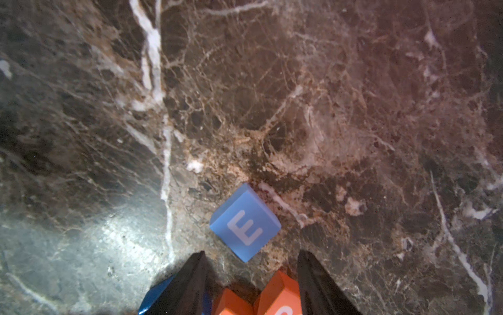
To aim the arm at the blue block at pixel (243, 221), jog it 0.3 cm left and 1.7 cm up.
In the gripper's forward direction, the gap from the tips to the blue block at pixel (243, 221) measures 1.1 cm.
